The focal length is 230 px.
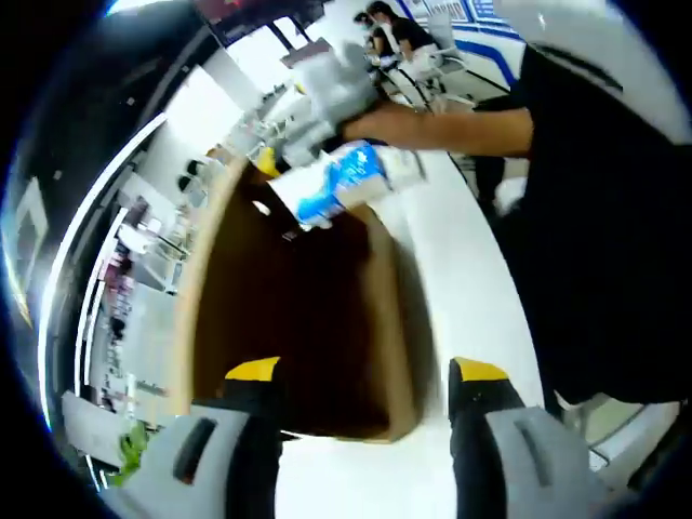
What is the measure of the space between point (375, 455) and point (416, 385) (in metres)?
0.122

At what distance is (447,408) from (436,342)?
9.3 cm

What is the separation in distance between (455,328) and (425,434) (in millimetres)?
150

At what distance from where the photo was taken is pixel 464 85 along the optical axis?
1699 mm

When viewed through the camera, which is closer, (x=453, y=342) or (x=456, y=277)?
(x=453, y=342)

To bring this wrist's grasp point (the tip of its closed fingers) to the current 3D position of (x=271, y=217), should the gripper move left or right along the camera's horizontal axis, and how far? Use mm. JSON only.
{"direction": "left", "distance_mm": 144}

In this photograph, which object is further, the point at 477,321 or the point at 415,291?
the point at 415,291

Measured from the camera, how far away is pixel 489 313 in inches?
10.45

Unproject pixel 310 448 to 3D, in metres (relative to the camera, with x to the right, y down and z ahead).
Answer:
(-0.082, 0.300, 0.270)

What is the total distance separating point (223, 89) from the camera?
2334 mm

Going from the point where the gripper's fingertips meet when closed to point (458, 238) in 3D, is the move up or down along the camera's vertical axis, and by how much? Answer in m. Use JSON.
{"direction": "up", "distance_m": 0.088}

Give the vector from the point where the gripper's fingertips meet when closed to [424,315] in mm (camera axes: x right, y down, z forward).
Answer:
(92, 25, 186)

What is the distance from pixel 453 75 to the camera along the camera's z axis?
1880 millimetres

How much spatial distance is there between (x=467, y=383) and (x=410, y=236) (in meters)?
0.328

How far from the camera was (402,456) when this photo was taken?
0.215 metres

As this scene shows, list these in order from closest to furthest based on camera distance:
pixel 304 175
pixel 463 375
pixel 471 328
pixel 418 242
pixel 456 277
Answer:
pixel 463 375 → pixel 471 328 → pixel 456 277 → pixel 418 242 → pixel 304 175

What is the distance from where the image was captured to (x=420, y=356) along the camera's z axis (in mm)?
283

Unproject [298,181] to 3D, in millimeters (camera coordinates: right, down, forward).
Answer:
(-214, -276, 724)

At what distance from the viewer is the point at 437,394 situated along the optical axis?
0.246 meters

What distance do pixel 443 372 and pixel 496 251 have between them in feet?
0.625

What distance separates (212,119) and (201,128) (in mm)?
241

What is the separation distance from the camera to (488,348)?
0.244m

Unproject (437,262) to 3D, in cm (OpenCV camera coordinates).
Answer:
(11.7, 0.0, 34.1)

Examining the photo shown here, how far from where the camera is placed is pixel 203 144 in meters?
2.792

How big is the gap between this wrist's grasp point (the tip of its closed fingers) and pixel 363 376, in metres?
0.203

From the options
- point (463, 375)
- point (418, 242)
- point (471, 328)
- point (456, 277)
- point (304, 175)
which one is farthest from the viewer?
point (304, 175)
